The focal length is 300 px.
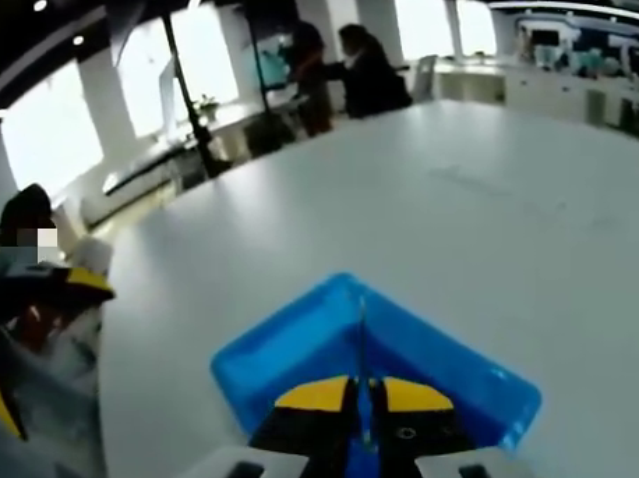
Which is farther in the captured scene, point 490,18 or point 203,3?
point 490,18

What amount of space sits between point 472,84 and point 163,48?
12.293ft

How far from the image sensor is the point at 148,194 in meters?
3.594

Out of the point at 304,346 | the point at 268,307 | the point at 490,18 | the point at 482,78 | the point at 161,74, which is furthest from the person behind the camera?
the point at 490,18

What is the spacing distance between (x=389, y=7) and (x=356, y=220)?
4.033m

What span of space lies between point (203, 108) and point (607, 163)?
303.7 cm

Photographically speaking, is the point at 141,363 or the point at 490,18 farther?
the point at 490,18

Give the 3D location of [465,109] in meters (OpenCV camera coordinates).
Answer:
(0.463, -0.427, 0.810)

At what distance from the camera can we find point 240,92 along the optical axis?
350.8 centimetres

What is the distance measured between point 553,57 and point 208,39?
195.70 inches

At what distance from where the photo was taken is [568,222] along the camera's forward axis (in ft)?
0.878

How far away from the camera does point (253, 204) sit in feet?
1.697

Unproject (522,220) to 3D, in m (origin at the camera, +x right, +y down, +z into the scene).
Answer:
(0.244, -0.021, 0.296)

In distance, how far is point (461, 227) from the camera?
31.8cm

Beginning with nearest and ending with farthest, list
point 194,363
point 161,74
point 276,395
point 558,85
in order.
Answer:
point 276,395 < point 194,363 < point 161,74 < point 558,85

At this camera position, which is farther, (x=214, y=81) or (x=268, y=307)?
(x=214, y=81)

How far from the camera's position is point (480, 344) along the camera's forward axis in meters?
0.193

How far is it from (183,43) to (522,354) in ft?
13.798

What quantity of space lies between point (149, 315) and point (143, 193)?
399.4 cm

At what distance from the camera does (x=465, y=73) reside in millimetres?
2453

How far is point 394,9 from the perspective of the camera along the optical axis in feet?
9.729

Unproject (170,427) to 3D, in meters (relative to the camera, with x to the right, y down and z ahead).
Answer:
(-0.134, 0.158, 0.192)

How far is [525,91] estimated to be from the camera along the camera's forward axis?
170.4cm
